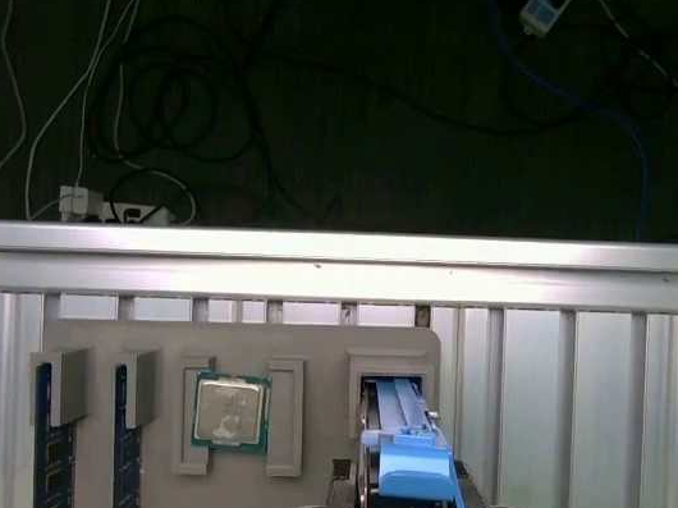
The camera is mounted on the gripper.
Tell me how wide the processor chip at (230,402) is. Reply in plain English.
Close to 3.5 cm.
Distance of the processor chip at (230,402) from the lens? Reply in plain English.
It's 25.0 cm away.
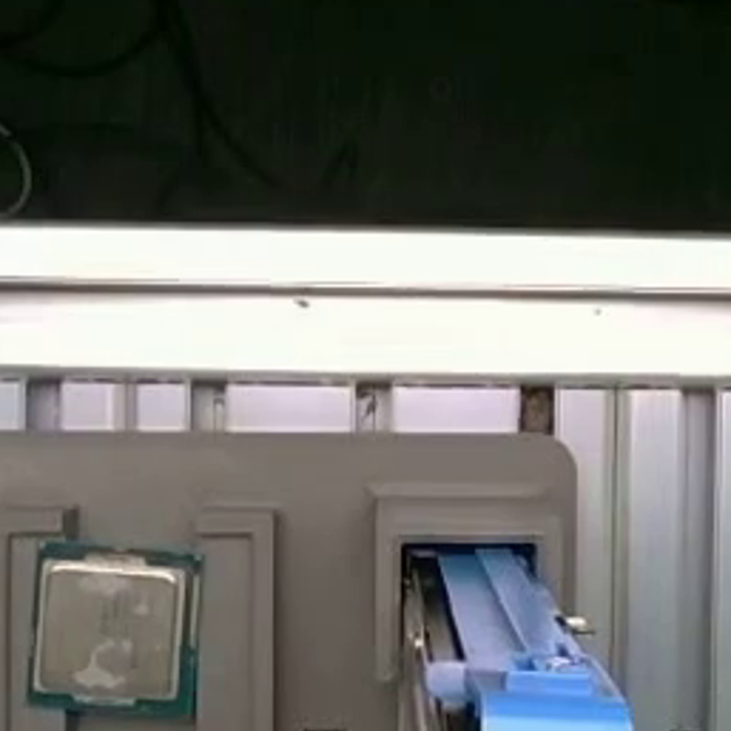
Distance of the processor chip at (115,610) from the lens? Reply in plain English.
It's 25.0 cm away.
